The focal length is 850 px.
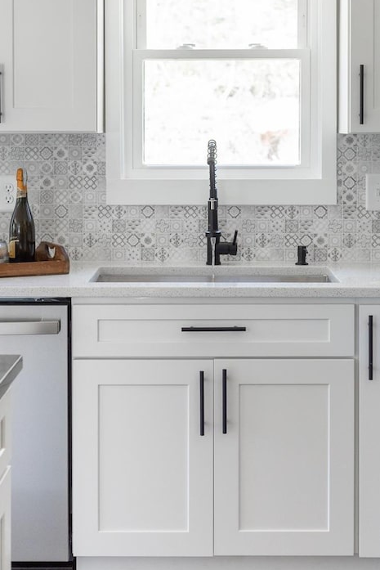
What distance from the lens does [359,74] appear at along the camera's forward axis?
280 centimetres

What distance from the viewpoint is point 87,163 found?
10.4 feet

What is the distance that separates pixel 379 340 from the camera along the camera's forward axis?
8.38 feet

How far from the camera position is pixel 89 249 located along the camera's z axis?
126 inches

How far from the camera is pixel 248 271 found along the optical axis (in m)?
3.09

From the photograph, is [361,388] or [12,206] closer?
[361,388]

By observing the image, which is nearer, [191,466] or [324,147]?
[191,466]

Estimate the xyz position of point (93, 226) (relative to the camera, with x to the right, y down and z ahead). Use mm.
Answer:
(-361, -218, 3188)

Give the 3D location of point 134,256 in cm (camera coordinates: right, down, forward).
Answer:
(-21, -11, 319)

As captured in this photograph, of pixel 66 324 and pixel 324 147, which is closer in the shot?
pixel 66 324

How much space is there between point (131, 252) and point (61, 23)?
0.86 metres

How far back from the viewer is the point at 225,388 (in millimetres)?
2561

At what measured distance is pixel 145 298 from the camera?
2.56 metres

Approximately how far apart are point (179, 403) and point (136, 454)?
20 cm

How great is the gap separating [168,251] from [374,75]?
3.21ft

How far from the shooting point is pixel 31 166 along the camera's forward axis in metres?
3.16

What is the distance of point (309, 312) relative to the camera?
8.39ft

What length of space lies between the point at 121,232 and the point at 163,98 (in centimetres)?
53

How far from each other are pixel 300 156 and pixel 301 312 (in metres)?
0.83

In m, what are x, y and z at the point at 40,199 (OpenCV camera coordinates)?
(-0.56, -0.32, 3.17)

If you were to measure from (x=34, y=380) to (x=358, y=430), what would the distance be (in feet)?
3.25
